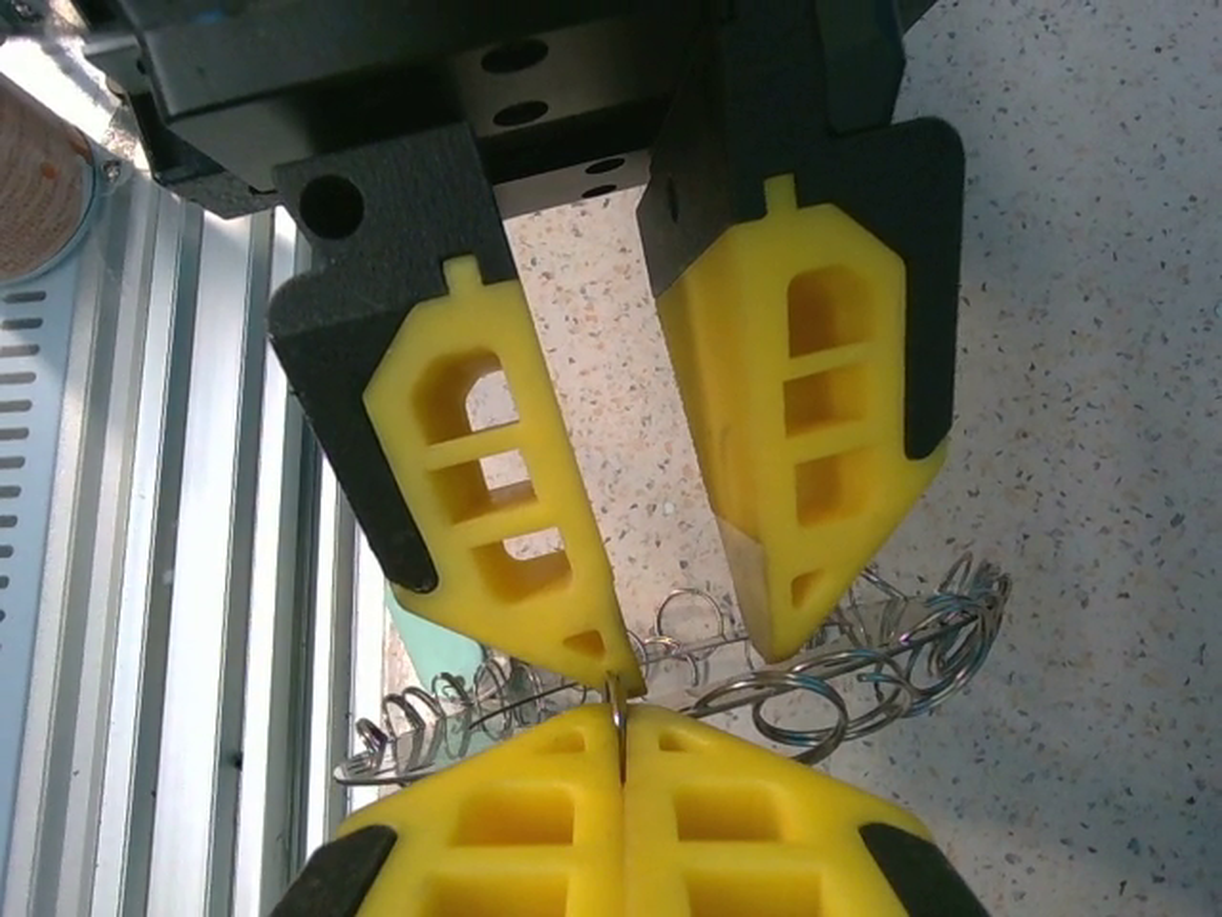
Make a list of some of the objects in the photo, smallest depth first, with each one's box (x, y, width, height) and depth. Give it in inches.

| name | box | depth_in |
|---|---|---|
| brown cylindrical container | [0, 76, 97, 207] | 10.5 |
| light blue slotted panel | [0, 258, 80, 606] | 11.2 |

